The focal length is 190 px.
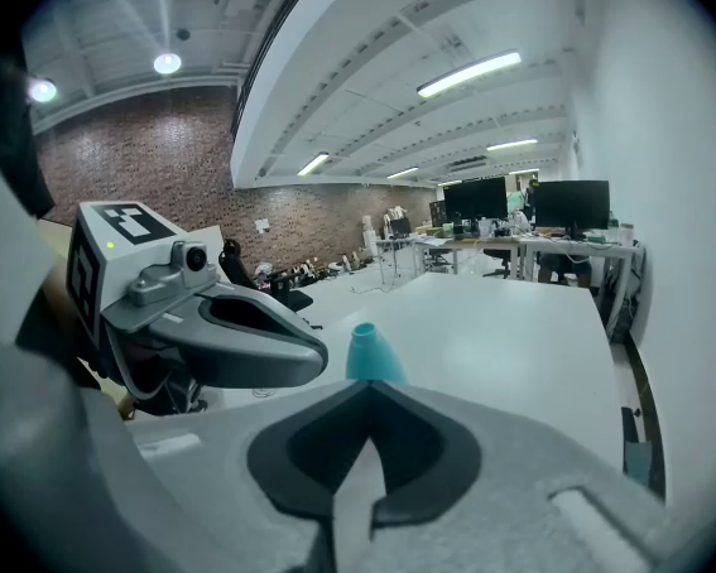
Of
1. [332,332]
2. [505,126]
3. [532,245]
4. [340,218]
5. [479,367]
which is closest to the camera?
[479,367]

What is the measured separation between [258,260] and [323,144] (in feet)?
9.483

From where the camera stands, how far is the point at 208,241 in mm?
3331

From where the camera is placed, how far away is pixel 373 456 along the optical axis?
17.9 cm

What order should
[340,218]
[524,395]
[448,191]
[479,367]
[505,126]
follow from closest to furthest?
1. [524,395]
2. [479,367]
3. [448,191]
4. [505,126]
5. [340,218]

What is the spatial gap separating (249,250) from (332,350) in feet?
14.454

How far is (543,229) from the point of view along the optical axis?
42.00 inches

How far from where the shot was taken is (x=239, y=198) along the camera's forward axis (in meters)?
3.676

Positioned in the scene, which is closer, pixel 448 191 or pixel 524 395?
pixel 524 395

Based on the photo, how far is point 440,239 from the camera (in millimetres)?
1728

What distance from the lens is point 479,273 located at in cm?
270.5

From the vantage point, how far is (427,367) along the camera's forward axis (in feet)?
0.987

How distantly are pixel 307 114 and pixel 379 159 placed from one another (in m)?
3.101

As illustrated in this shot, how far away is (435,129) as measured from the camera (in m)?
3.088

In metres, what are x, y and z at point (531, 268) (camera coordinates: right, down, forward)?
(1.309, -0.140, 1.120)

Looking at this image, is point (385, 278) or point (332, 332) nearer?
point (332, 332)

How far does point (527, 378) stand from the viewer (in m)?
0.211

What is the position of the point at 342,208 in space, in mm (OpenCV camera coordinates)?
(-460, -2265, 5328)

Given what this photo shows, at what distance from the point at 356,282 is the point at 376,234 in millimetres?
3032

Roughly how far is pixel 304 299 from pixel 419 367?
60.55 inches

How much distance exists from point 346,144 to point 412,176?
2.611 m

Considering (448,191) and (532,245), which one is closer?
(532,245)

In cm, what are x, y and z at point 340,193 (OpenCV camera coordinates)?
(-53.7, -269.1, 520.5)
